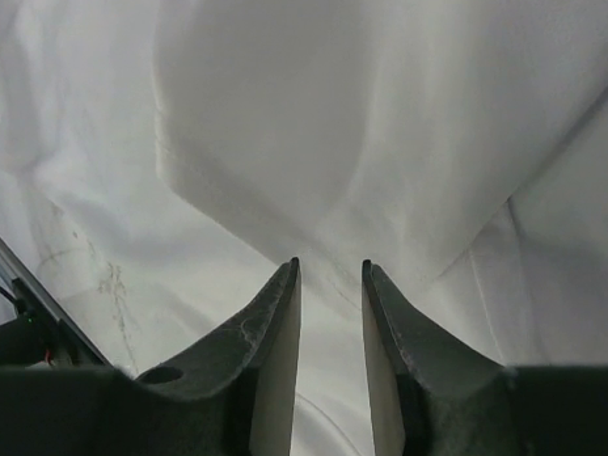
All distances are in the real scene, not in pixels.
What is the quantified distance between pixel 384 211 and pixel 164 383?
0.399 ft

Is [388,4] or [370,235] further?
[370,235]

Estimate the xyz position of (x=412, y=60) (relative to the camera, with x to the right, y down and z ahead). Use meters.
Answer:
(0.033, -0.051, 0.151)

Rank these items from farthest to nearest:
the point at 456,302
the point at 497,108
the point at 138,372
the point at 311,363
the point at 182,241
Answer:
the point at 138,372 > the point at 182,241 > the point at 311,363 > the point at 456,302 > the point at 497,108

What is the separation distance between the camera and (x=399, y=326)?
3.76 inches

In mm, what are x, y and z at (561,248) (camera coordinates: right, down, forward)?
(71, 6, 137)

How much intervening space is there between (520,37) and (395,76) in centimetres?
4.2

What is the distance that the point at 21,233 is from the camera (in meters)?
0.633

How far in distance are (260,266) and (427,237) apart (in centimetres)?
10.6

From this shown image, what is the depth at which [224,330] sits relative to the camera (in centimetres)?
9.7

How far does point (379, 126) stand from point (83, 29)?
0.236 meters

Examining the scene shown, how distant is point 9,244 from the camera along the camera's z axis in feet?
2.319

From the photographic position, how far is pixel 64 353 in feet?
2.049

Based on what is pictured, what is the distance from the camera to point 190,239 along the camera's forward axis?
0.299 m

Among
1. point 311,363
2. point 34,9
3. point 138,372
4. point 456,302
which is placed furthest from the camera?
point 138,372

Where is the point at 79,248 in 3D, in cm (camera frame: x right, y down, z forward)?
(-20.1, 1.8, 47.4)

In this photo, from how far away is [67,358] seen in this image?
619mm

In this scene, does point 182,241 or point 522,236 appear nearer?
point 522,236

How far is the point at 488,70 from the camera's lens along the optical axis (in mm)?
133

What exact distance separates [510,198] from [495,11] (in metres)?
0.052

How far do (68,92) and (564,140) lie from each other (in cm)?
34.1

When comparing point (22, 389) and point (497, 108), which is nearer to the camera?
point (22, 389)

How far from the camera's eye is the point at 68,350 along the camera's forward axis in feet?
2.004
